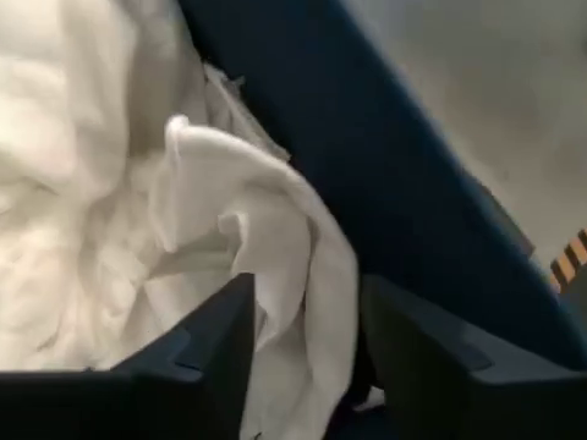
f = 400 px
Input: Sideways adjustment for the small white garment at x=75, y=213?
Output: left by 9.0cm
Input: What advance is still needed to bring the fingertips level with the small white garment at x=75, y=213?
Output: 5.4cm
